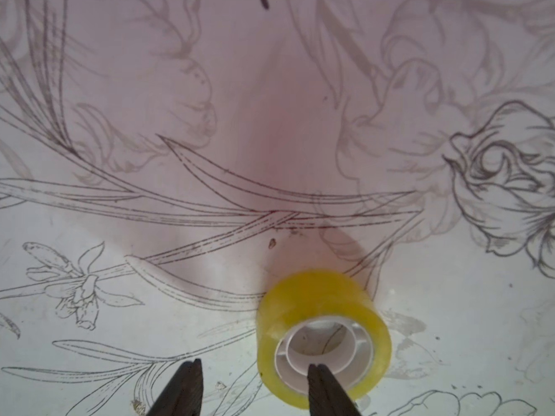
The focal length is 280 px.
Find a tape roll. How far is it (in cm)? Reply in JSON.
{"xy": [300, 326], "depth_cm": 9.4}
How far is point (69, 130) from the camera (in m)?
0.09
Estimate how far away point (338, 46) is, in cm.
8.2
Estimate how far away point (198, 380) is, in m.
0.09
